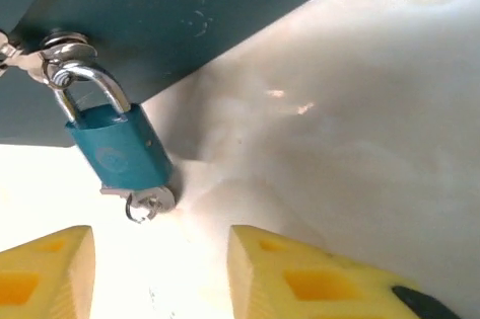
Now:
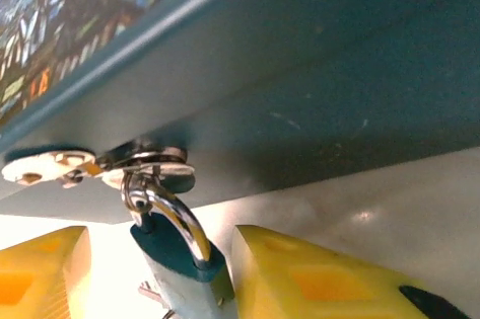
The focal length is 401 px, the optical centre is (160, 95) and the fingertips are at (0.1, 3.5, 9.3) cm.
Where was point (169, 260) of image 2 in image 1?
[99, 128]
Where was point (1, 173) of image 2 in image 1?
out of view
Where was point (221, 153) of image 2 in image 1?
[117, 36]
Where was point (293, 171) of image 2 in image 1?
[182, 47]
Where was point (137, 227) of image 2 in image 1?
[71, 123]
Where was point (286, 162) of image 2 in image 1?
[171, 38]
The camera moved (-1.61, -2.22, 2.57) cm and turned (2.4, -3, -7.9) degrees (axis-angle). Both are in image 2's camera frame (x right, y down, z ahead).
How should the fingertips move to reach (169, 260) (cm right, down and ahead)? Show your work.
Same point in image 1: (99, 128)
Lens distortion: small
Without the rotation = (99, 128) rotated by (-2.4, 3, 7.9) degrees = (115, 137)
Parallax in y = 137 - 260 = -123 px
Pixels from centre = 137 - 95 = 42 px
Depth = (focal length * move down - pixels from centre * move ahead) / parallax = (401 * (-2.22) - 42 * 2.57) / (-123) = (-890.22 - 107.94) / (-123) = -998.16 / (-123) = 8.1 cm
Right of the camera = (x - centre x) * depth / focal length = (169 - 160) * 8.1 / 401 = 0.2 cm
Down from the camera = (y - centre y) * depth / focal length = (260 - 95) * 8.1 / 401 = 3.3 cm
From the fingertips = (right, down, depth) - fingertips = (0.2, 3.3, 8.1) - (0.1, 3.5, 9.3) = (0.1, -0.2, -1.2) cm
Between the fingers? yes
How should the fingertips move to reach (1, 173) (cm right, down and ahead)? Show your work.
Same point in image 1: out of view, so can't triangulate
Depth by eye ≈ 7.7 cm
Right of the camera = (x - centre x) * depth / focal length = (1 - 160) * 7.7 / 401 = -3.1 cm
Down from the camera = (y - centre y) * depth / focal length = (173 - 95) * 7.7 / 401 = 1.5 cm
From the fingertips = (right, down, depth) - fingertips = (-3.1, 1.5, 7.7) - (0.1, 3.5, 9.3) = (-3.2, -2.0, -1.6) cm
Between the fingers? no
